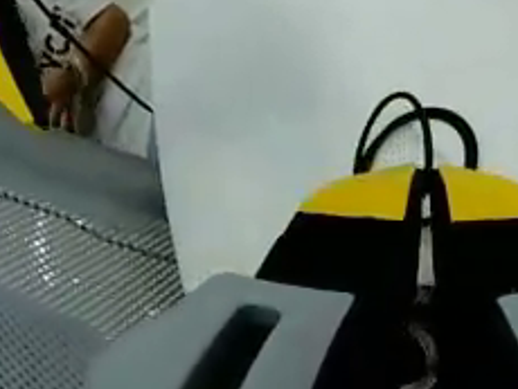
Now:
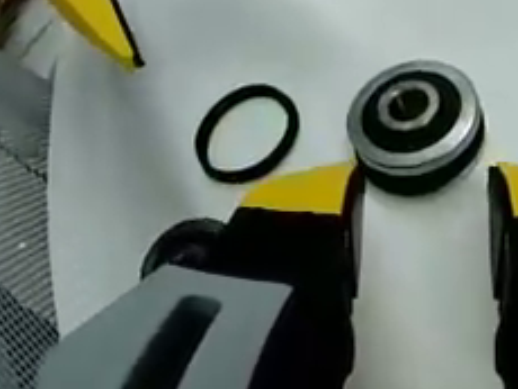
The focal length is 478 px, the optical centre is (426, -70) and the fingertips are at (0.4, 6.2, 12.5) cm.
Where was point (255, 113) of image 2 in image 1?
[405, 137]
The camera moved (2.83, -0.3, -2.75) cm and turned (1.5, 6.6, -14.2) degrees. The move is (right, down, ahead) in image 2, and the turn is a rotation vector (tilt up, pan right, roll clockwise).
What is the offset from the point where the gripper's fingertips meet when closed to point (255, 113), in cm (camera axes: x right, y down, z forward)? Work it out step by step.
Match in image 1: (405, 137)
Lens distortion: too large to triangulate
Depth ≈ 17.1 cm
Right of the camera ≈ -6.8 cm
Down from the camera ≈ 7.3 cm
From the fingertips = (right, down, depth) - fingertips = (-6.8, 7.3, 17.1) - (0.4, 6.2, 12.5) = (-7.2, 1.1, 4.6) cm
If I closed now, would that point be between the fingertips? no
